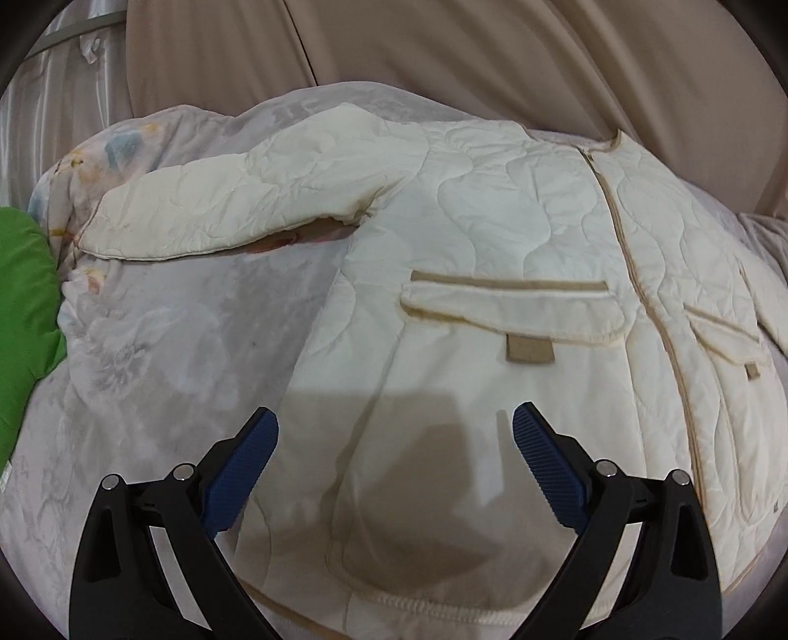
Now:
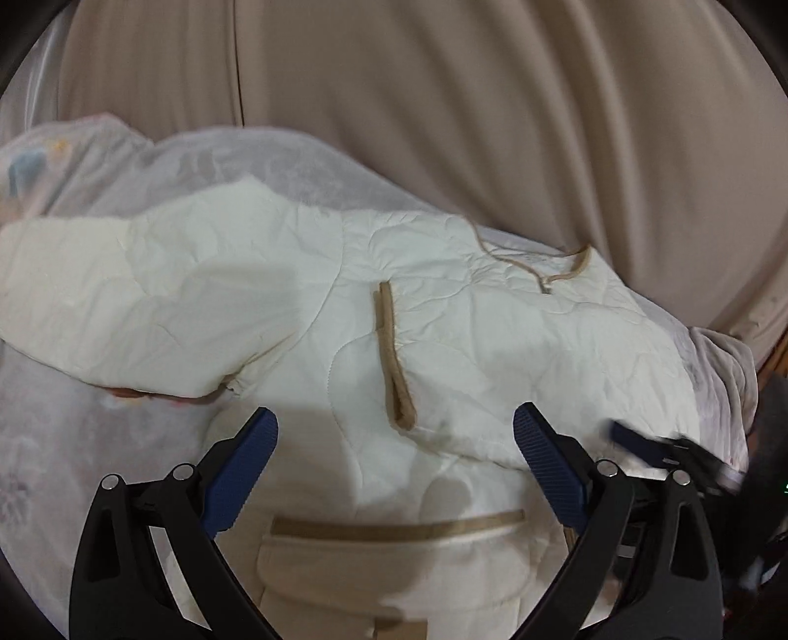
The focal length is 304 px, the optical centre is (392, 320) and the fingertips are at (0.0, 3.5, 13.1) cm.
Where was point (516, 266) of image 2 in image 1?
[561, 144]
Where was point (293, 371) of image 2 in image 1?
[412, 195]
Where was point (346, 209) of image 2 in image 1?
[420, 121]
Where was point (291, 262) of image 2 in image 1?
[393, 144]
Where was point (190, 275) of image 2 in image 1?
[318, 161]
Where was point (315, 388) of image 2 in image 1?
[430, 202]
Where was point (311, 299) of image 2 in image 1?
[414, 160]
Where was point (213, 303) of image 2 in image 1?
[343, 167]
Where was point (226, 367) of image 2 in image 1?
[363, 195]
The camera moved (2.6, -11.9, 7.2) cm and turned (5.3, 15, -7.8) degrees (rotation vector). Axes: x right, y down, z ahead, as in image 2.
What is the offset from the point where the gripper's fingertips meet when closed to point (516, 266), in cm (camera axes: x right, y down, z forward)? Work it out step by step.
Same point in image 1: (561, 144)
Lens distortion: too large to triangulate
Estimated depth ≈ 31.6 cm
Right of the camera ≈ 13.9 cm
Down from the camera ≈ -6.0 cm
From the fingertips = (right, down, depth) - fingertips = (13.9, -6.0, 31.6) - (0.0, 3.5, 13.1) = (13.9, -9.5, 18.5) cm
Between the fingers? no
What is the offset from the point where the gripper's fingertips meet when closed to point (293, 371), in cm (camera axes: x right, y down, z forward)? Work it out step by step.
Same point in image 1: (412, 195)
Lens distortion: too large to triangulate
Estimated depth ≈ 18.2 cm
Right of the camera ≈ -6.2 cm
Down from the camera ≈ 3.2 cm
From the fingertips = (right, down, depth) - fingertips = (-6.2, 3.2, 18.2) - (0.0, 3.5, 13.1) = (-6.2, -0.3, 5.1) cm
Between the fingers? no
